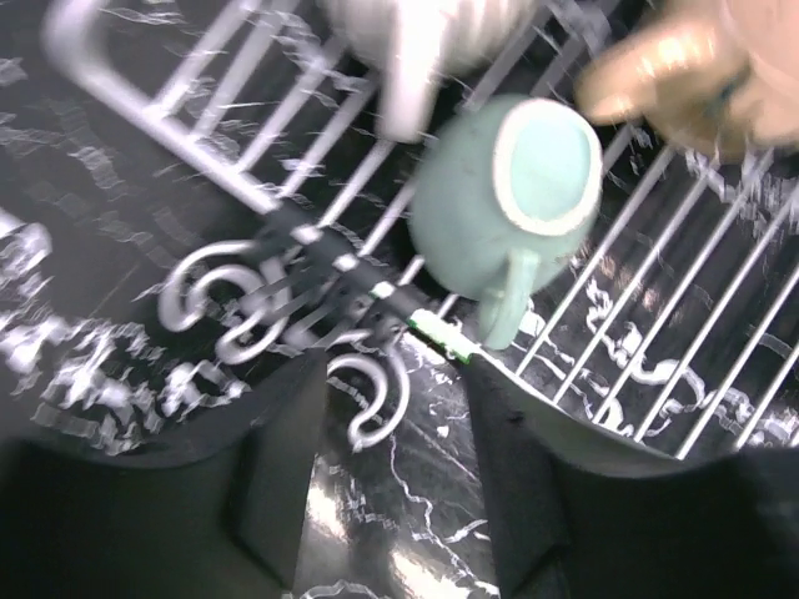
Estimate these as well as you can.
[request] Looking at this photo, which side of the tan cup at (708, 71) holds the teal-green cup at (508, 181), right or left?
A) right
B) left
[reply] B
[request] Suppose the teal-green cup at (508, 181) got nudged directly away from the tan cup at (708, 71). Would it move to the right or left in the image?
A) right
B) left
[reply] B
